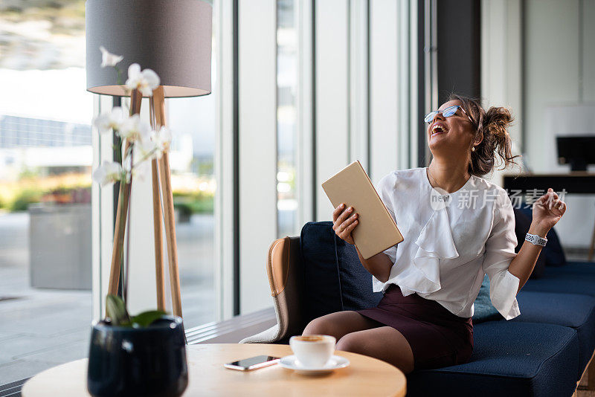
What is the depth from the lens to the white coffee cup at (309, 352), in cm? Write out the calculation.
Edges: (289, 343), (336, 343)
Actual span across the view ≈ 9.4 cm
Span in the image = 336 - 289 = 47 px
Focal length ≈ 630 px
Distance = focal length * actual span / span in the image = 630 * 9.4 / 47 = 126.0 cm
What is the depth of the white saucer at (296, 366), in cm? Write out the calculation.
Edges: (278, 364), (349, 364)
Actual span across the view ≈ 14.4 cm
Span in the image = 349 - 278 = 71 px
Distance = focal length * actual span / span in the image = 630 * 14.4 / 71 = 127.8 cm
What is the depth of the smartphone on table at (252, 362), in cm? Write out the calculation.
Edges: (227, 369), (279, 357)
Actual span across the view ≈ 11.2 cm
Span in the image = sqrt((279 - 227)^2 + (369 - 357)^2) = 53 px
Distance = focal length * actual span / span in the image = 630 * 11.2 / 53 = 133.1 cm
